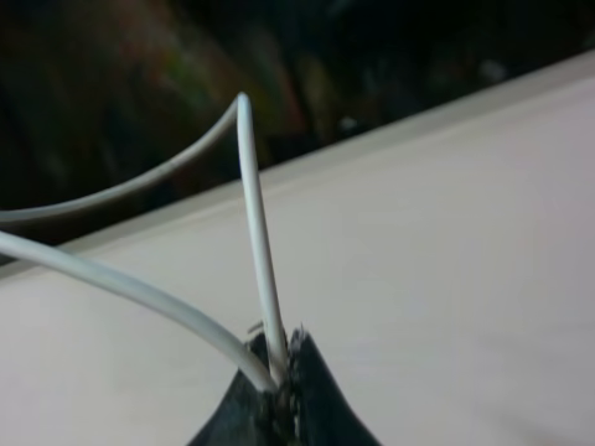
Query: Which object, the spot at pixel (x=15, y=161) or the spot at pixel (x=461, y=393), has more distance to the camera?
A. the spot at pixel (x=461, y=393)
B. the spot at pixel (x=15, y=161)
Result: B
Query: What's the z-distance of the spot at pixel (x=355, y=338) from the camera?
A. 202 cm
B. 123 cm
C. 75 cm
D. 46 cm
Result: D
Query: Measure how far the spot at pixel (x=445, y=119) and the spot at pixel (x=409, y=208) are from each other.
A. 9 cm
B. 14 cm
C. 20 cm
Result: A
Query: Measure the spot at pixel (x=355, y=338) to the spot at pixel (x=388, y=273), straight line.
A. 19 cm
B. 40 cm
C. 9 cm
Result: C
Query: Give me the depth of the spot at pixel (x=594, y=306).
A. 53 cm
B. 109 cm
C. 76 cm
D. 37 cm
Result: D
Query: Where along the depth axis is the spot at pixel (x=409, y=208), counting from the camera?
A. 139 cm
B. 40 cm
C. 75 cm
D. 22 cm
Result: B
